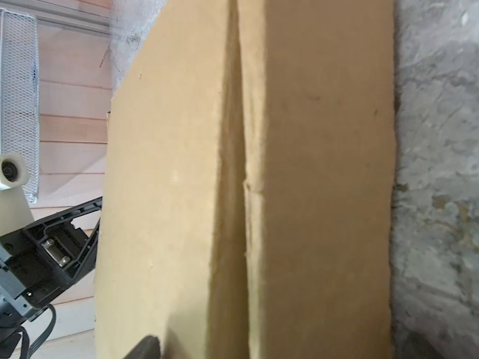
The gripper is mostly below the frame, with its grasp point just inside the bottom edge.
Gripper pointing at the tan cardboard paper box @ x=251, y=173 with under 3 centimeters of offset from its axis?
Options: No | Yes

No

